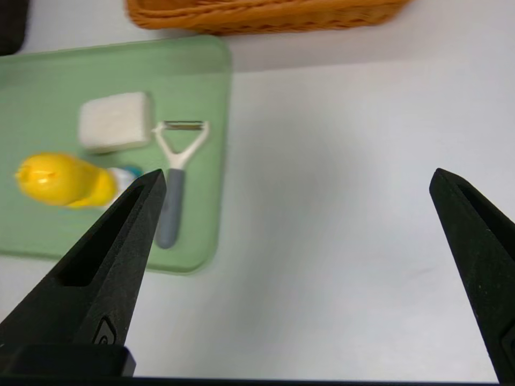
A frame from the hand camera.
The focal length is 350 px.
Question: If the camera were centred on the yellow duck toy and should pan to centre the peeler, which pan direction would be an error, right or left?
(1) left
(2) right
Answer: (1)

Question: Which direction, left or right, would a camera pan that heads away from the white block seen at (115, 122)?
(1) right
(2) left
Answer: (1)

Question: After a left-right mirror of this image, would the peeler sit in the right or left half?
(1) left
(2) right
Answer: (2)

